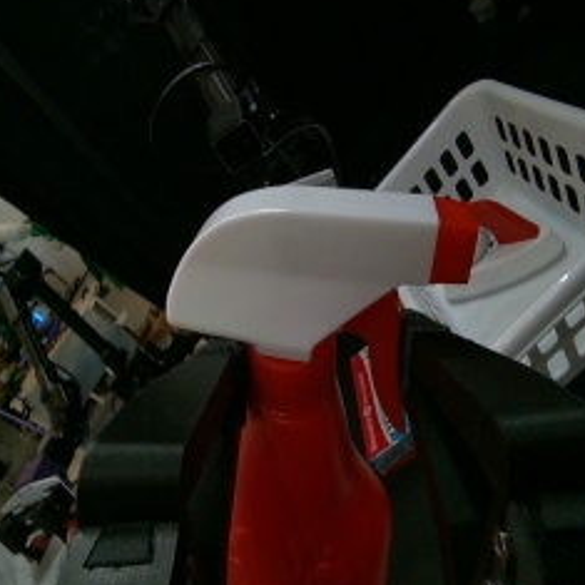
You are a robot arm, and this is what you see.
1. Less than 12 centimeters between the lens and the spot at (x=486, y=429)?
yes
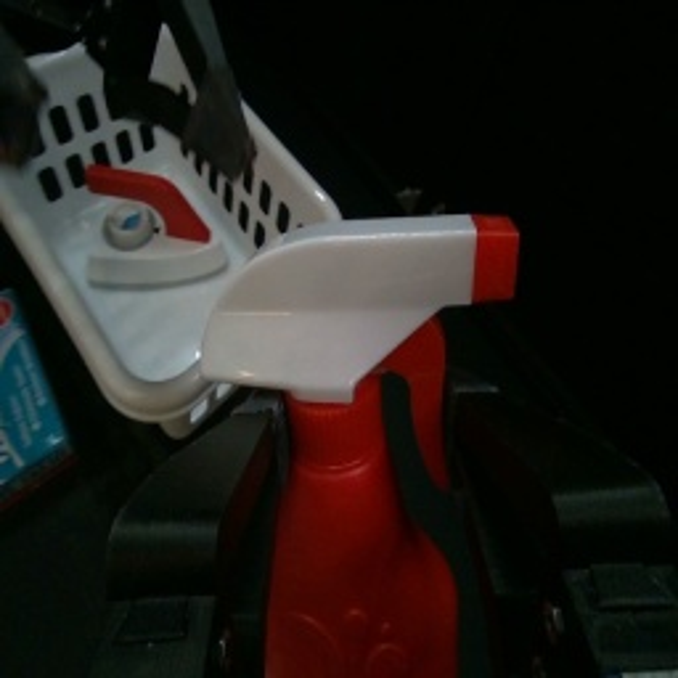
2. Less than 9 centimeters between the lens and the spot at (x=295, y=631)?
no
